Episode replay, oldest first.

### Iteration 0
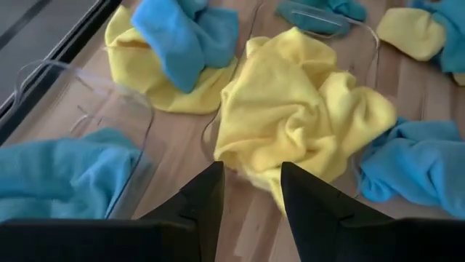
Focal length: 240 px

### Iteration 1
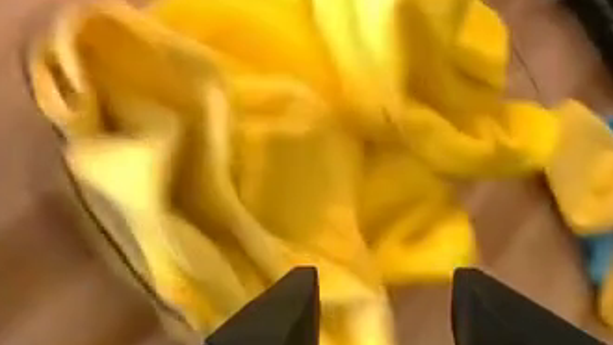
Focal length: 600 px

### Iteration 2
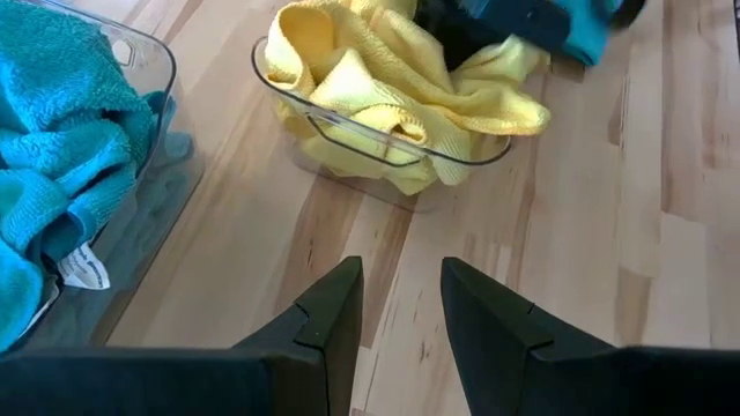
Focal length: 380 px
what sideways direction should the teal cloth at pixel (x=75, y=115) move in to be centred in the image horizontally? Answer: Right
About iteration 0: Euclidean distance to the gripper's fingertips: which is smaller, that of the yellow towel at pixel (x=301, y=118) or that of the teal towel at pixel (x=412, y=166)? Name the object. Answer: The yellow towel
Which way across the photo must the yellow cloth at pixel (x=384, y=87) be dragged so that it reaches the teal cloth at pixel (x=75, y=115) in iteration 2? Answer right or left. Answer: Left
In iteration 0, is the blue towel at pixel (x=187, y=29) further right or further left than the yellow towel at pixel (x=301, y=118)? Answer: Left
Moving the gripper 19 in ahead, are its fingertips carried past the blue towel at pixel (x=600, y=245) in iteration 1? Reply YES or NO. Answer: YES
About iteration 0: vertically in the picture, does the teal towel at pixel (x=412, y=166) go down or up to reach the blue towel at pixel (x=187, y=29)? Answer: Up
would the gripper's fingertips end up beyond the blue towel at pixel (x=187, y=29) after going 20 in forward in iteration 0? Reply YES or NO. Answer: YES
